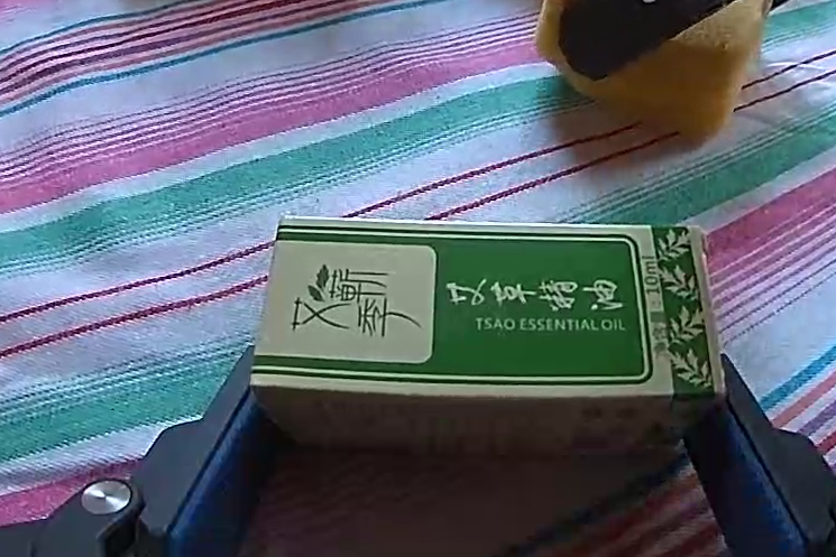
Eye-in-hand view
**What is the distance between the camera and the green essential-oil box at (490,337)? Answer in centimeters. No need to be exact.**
Roughly 10 cm.

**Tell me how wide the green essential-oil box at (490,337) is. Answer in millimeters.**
Roughly 37 mm.

